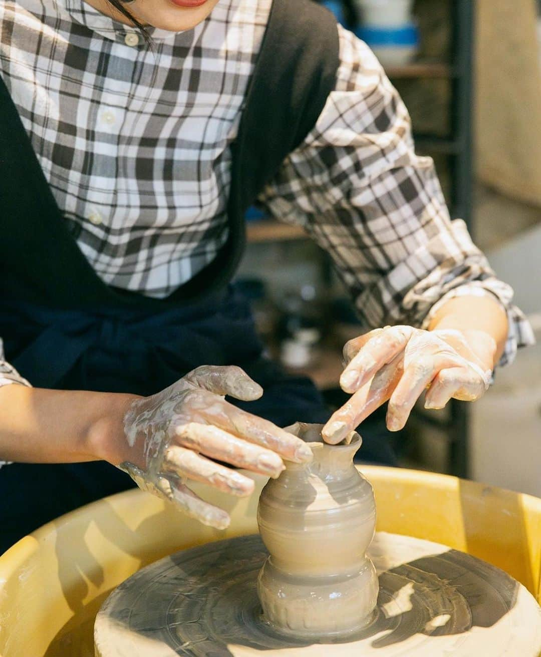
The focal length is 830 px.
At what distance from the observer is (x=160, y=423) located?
77cm

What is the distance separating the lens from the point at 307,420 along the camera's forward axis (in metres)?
1.11

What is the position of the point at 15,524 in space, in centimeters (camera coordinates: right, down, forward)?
(-31, 24, 101)

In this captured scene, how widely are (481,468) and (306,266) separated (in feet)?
2.66

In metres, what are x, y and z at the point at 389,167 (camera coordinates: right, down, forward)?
(0.16, -0.22, 1.13)

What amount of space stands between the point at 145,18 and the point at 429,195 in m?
0.50

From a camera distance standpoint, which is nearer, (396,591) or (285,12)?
(396,591)

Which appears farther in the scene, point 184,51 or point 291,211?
point 291,211

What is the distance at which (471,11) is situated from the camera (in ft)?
6.57

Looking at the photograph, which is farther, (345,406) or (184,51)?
(184,51)

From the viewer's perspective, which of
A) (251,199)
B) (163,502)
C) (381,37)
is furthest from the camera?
(381,37)

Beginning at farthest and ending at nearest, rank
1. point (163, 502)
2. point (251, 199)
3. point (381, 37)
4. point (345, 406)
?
point (381, 37)
point (251, 199)
point (163, 502)
point (345, 406)

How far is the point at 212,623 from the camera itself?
809mm

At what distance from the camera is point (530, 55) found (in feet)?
6.61

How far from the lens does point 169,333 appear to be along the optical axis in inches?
45.3

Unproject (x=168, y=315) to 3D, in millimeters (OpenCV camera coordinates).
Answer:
(-143, -18, 1155)

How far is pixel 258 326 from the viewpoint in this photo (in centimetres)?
243

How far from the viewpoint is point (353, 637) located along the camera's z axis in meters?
0.78

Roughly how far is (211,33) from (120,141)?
173 millimetres

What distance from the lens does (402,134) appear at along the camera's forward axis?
115 cm

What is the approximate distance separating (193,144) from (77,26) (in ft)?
0.64

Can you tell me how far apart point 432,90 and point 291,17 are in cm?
127

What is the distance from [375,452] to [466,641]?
1.30 ft
